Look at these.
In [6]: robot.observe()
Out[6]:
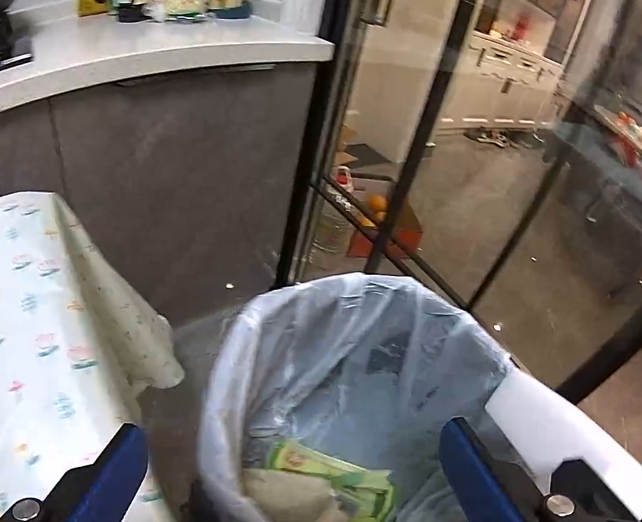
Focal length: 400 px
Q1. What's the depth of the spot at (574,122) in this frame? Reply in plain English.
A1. Roughly 18.5 in.

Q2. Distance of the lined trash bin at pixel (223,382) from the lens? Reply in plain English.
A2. 9.1 in, roughly.

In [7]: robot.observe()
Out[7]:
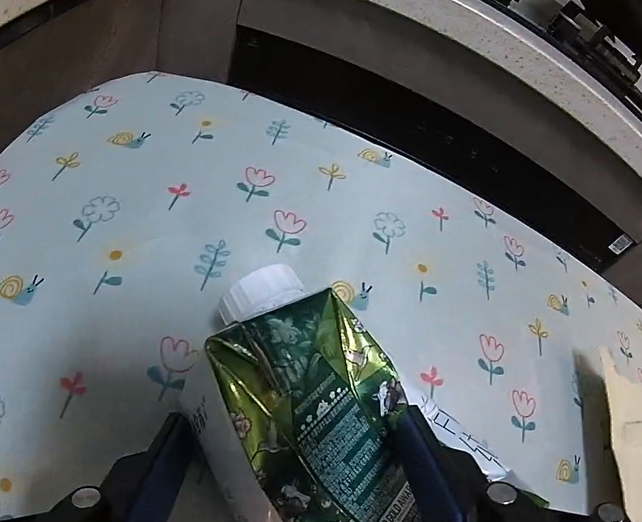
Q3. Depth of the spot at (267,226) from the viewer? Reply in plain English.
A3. I'd estimate 6.9 in.

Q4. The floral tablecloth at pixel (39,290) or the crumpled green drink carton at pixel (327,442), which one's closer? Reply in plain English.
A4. The crumpled green drink carton is nearer.

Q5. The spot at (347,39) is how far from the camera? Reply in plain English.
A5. 15.2 in from the camera.

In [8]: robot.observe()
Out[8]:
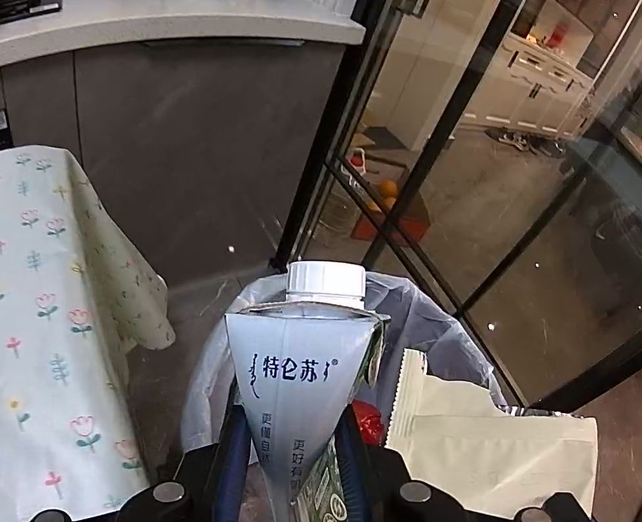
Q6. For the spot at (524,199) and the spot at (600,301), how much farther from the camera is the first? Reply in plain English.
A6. by 3.4 in

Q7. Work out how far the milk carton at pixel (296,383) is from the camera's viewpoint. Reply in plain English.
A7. It's about 4.1 in away.

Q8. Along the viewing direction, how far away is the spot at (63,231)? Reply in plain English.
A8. About 10.9 in from the camera.

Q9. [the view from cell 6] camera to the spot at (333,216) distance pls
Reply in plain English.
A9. Somewhere near 40.4 in.

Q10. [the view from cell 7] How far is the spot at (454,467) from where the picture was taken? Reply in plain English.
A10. Maybe 3.0 in.

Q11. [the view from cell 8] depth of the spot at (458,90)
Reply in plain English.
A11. That's 24.9 in.

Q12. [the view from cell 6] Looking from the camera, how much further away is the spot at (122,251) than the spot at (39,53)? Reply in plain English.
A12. Depth difference is 9.8 in.

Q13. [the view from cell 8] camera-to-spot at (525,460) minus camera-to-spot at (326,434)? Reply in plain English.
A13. Roughly 1.9 in farther from the camera.

